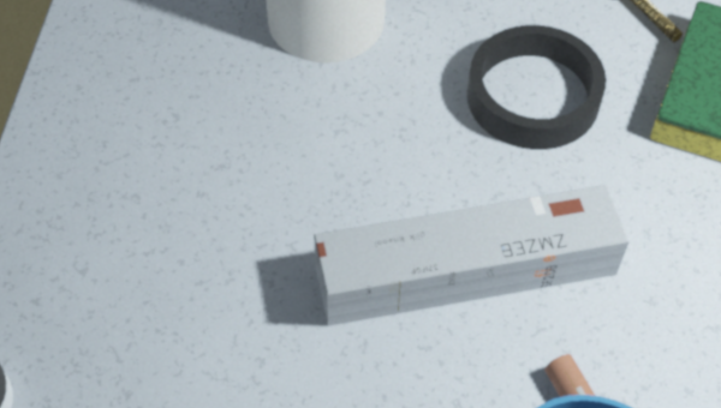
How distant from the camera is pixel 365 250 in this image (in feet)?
2.31

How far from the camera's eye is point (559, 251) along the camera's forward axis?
704mm

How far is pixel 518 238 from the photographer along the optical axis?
2.326ft

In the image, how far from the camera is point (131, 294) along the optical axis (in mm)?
730

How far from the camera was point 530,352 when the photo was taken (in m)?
0.71

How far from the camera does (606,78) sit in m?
0.80

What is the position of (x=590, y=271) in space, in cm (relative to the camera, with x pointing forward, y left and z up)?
(73.0, -14.4, -4.3)

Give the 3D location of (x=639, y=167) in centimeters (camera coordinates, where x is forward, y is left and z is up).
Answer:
(78.9, -18.8, 2.5)

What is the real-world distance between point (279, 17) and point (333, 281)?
0.738ft

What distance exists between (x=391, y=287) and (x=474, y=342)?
0.07m

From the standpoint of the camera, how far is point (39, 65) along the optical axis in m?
0.84

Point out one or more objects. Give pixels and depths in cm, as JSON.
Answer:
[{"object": "box", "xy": [469, 253], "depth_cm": 70.2}]

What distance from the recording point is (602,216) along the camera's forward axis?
0.72 meters
